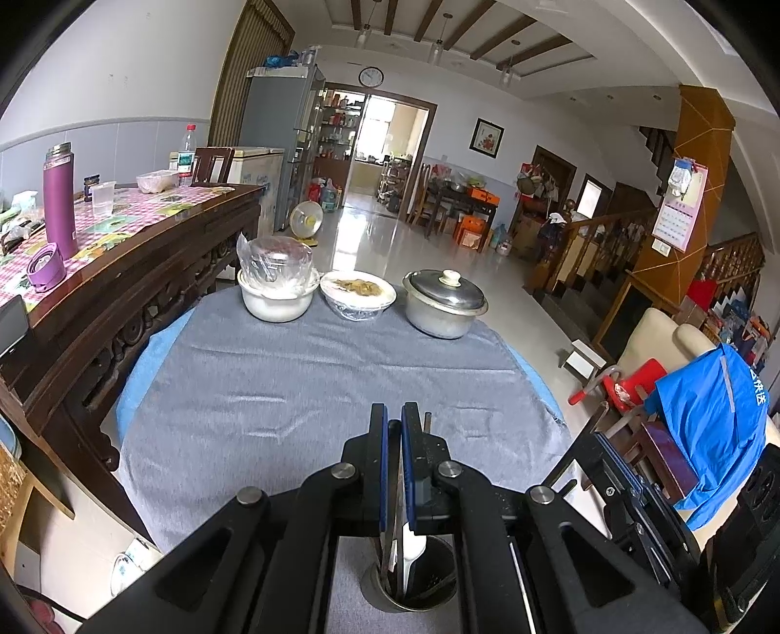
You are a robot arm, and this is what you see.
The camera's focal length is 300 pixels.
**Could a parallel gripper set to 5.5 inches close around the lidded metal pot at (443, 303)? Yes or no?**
no

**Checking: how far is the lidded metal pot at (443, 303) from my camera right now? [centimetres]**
65.9 centimetres

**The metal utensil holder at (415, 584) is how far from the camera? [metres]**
0.232 metres

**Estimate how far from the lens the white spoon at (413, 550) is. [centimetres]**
21.3 centimetres

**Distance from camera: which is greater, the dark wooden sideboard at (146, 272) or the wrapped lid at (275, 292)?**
the wrapped lid

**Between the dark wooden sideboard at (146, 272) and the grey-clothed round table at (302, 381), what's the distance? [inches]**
13.9 inches

